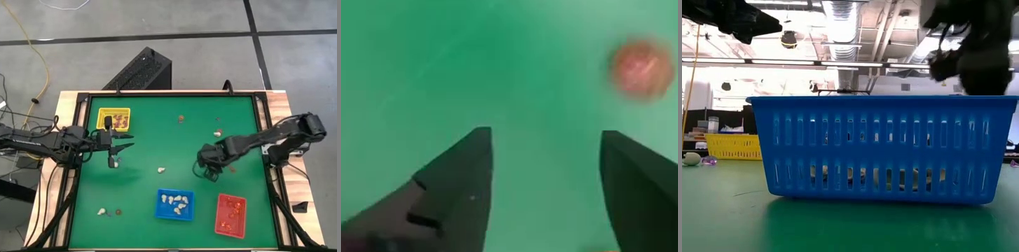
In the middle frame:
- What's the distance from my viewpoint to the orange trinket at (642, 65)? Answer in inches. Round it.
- roughly 7 in
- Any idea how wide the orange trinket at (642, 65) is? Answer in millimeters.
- roughly 28 mm
